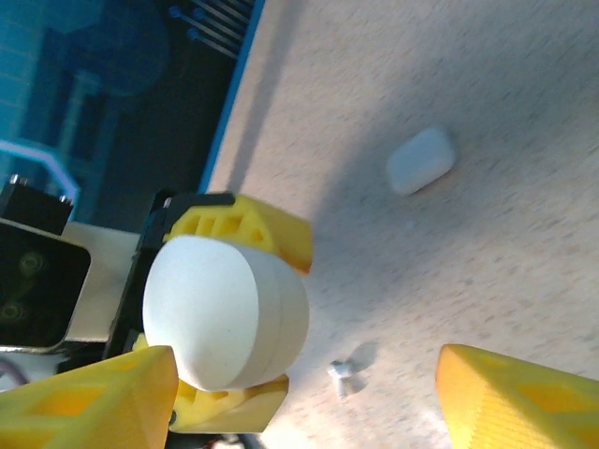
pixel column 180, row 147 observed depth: 705 millimetres
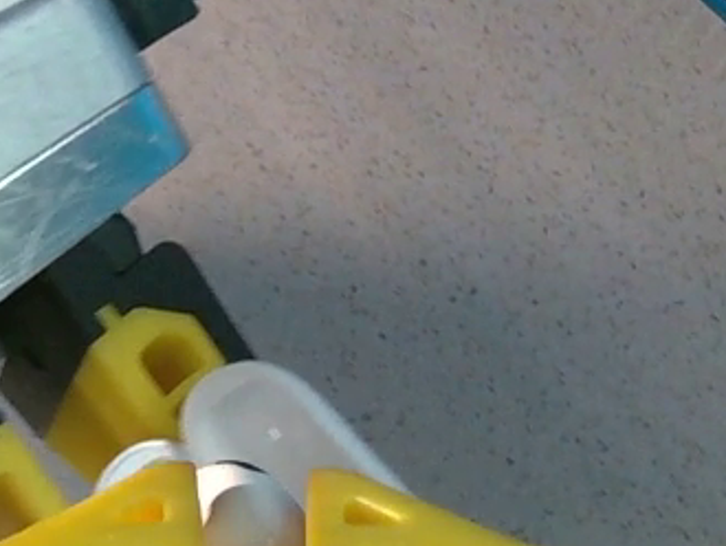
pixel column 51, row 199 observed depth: 82 millimetres
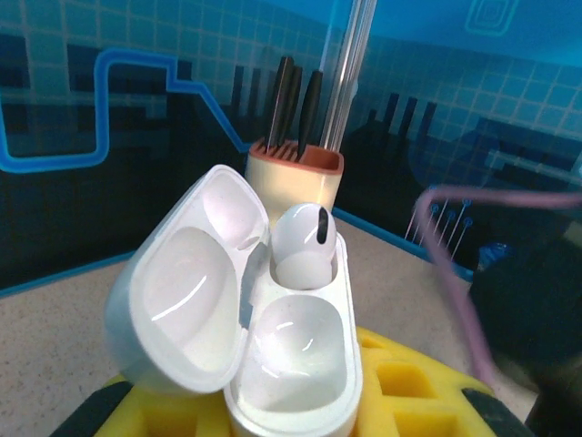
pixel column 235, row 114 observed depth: 643 millimetres
